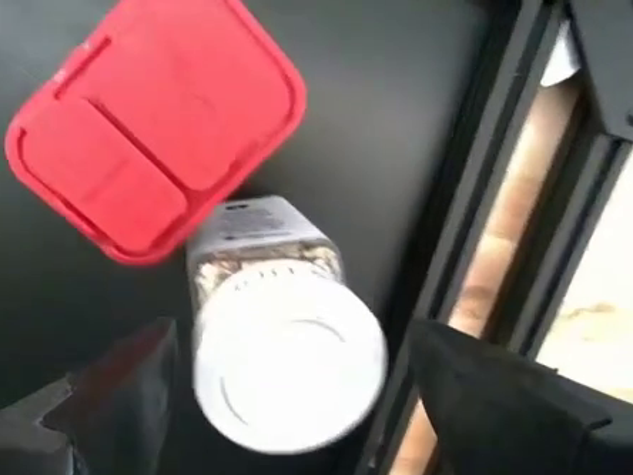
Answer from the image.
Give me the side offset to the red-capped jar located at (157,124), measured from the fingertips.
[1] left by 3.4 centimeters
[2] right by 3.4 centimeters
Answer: 1
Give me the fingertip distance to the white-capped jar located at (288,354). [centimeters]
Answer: 1.0 centimeters
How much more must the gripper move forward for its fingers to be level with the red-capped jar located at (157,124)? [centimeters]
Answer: 1.8 centimeters
